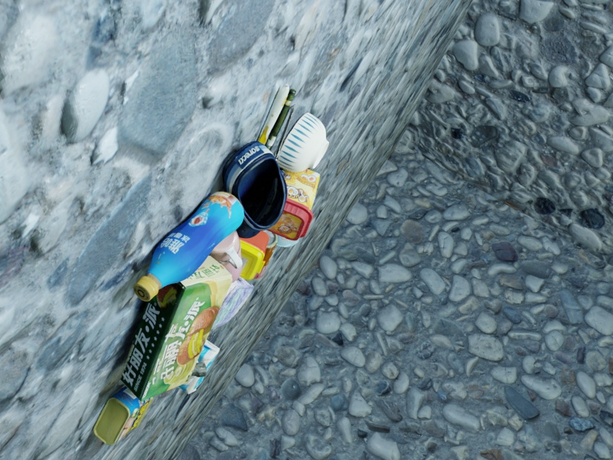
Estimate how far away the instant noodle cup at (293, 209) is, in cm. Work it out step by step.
Edge pixels: (308, 169), (291, 240)
Physical size across the line of sight ≈ 15.0 cm
Size in pixels = √((308 − 291)² + (240 − 169)²) = 73 px
Focal length ≈ 650 px
Depth = focal length × physical size / size in pixels = 650 × 15.0 / 73 = 133.6 cm
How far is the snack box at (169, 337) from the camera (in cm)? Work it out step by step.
Edge pixels: (208, 258), (145, 399)
Physical size across the line of sight ≈ 25.1 cm
Size in pixels = √((208 − 145)² + (399 − 258)²) = 154 px
Depth = focal length × physical size / size in pixels = 650 × 25.1 / 154 = 105.9 cm
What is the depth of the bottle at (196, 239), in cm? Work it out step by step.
Edge pixels: (141, 300), (242, 206)
Physical size across the line of sight ≈ 19.6 cm
Size in pixels = √((242 − 141)² + (300 − 206)²) = 138 px
Depth = focal length × physical size / size in pixels = 650 × 19.6 / 138 = 92.3 cm
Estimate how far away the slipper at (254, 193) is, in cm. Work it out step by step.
Edge pixels: (243, 146), (268, 229)
Physical size across the line of sight ≈ 14.0 cm
Size in pixels = √((268 − 243)² + (229 − 146)²) = 87 px
Depth = focal length × physical size / size in pixels = 650 × 14.0 / 87 = 104.6 cm
